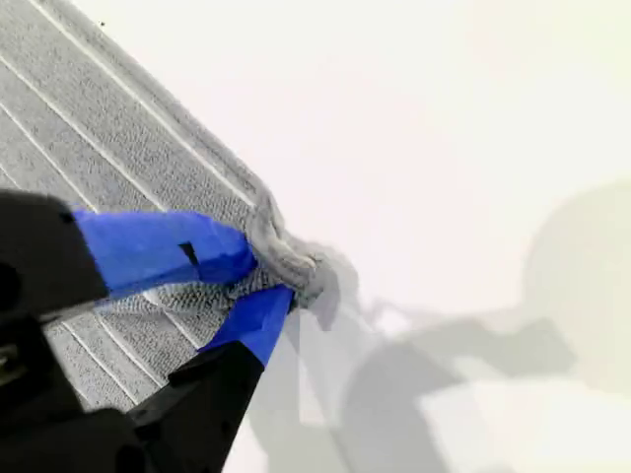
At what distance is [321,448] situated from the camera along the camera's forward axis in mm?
155
